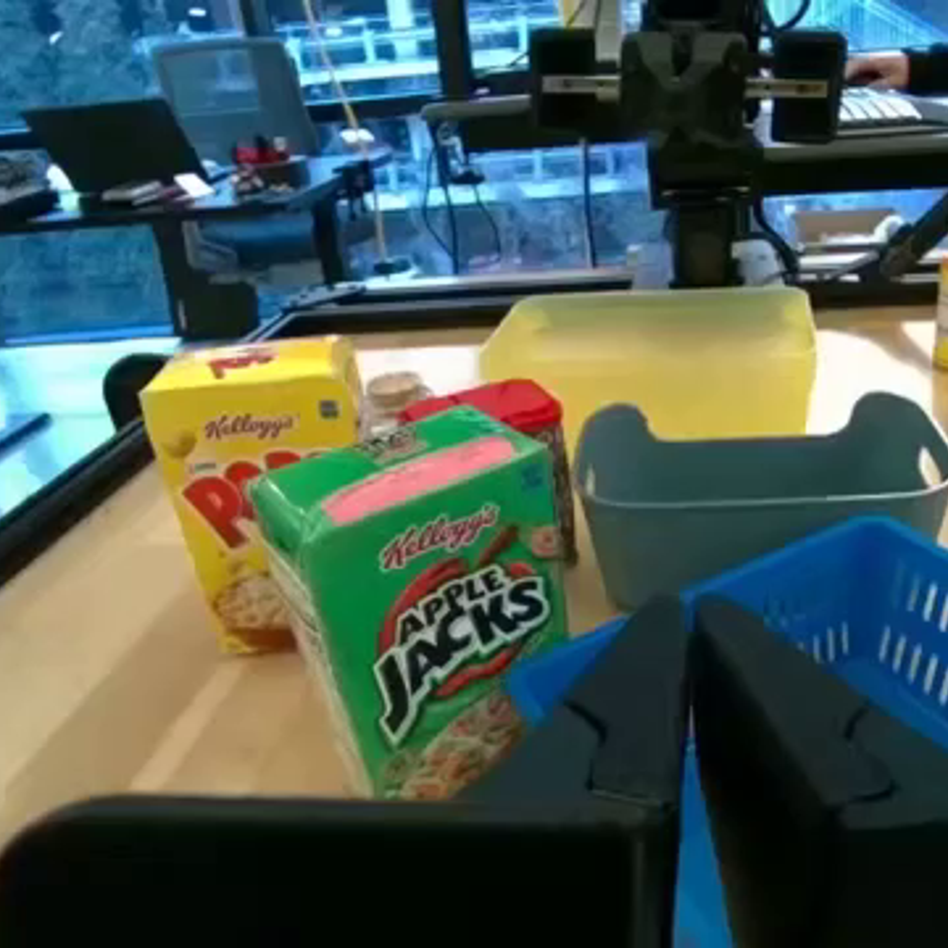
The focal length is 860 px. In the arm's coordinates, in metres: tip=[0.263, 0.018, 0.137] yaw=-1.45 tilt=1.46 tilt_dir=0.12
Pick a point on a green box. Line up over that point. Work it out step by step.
Green box: pixel (412, 535)
Where the gripper would land: below the picture
Error right in the picture ~ -0.063 m
Error up in the picture ~ 0.104 m
Picture right, in the arm's axes = (cos(yaw), sin(yaw)) = (cos(-1.45), sin(-1.45)) = (0.121, -0.993)
Picture up, in the arm's axes = (-sin(yaw), cos(yaw)) = (0.993, 0.121)
Move = error right * picture right + error up * picture up = -0.063 * (0.121, -0.993) + 0.104 * (0.993, 0.121) = (0.096, 0.075) m
Target = tip + move = (0.263, 0.018) + (0.096, 0.075) = (0.359, 0.093) m
Distance to move = sqrt(0.096**2 + 0.075**2) = 0.122 m
Lined up before the move (within 0.02 m)? 0.122 >= 0.02, so no
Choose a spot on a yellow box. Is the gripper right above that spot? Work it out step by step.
Yellow box: pixel (254, 406)
Where the gripper would land: below the picture
Error right in the picture ~ -0.141 m
Error up in the picture ~ 0.201 m
Picture right, in the arm's axes = (cos(yaw), sin(yaw)) = (cos(-1.45), sin(-1.45)) = (0.121, -0.993)
Picture up, in the arm's axes = (-sin(yaw), cos(yaw)) = (0.993, 0.121)
Move = error right * picture right + error up * picture up = -0.141 * (0.121, -0.993) + 0.201 * (0.993, 0.121) = (0.183, 0.164) m
Target = tip + move = (0.263, 0.018) + (0.183, 0.164) = (0.446, 0.182) m
Distance to move = sqrt(0.183**2 + 0.164**2) = 0.246 m
Lined up (within 0.02 m)? 0.246 >= 0.02, so no
